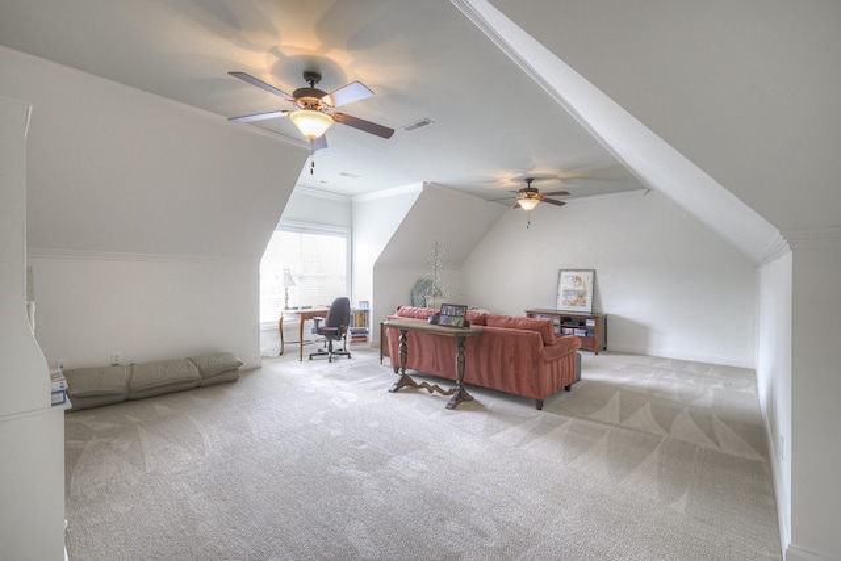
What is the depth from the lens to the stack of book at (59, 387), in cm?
162.2
